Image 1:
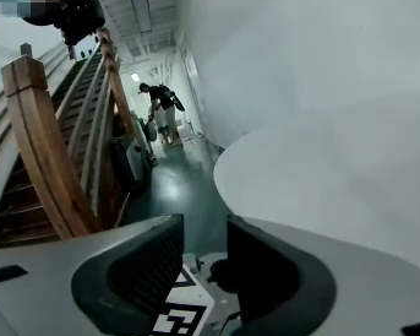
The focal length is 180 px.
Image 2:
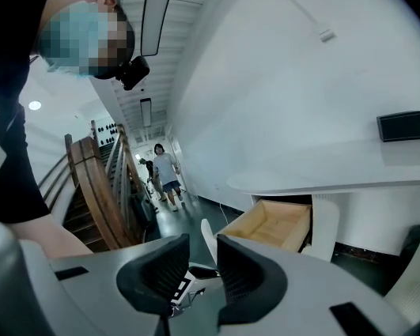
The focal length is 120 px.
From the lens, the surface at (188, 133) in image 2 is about 2.28 m away.
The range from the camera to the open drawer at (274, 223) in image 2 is 0.41 m.
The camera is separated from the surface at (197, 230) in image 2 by 1.60 m.
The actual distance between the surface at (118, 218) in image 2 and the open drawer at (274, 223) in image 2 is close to 0.91 m.
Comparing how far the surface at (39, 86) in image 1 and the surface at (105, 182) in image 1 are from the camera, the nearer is the surface at (39, 86) in image 1.
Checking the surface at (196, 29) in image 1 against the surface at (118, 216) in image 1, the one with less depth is the surface at (118, 216) in image 1.
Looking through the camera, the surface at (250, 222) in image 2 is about 0.42 m away.
